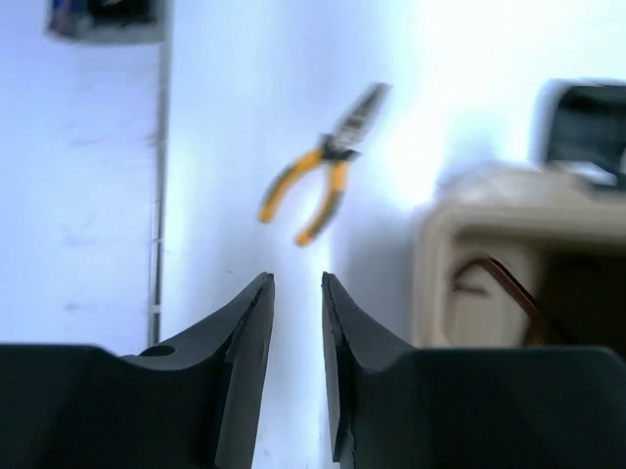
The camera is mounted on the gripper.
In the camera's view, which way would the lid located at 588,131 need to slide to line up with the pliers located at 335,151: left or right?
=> left
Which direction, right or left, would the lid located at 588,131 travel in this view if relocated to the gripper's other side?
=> left
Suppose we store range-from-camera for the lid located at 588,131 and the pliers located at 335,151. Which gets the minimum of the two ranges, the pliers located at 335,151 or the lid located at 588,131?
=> the lid
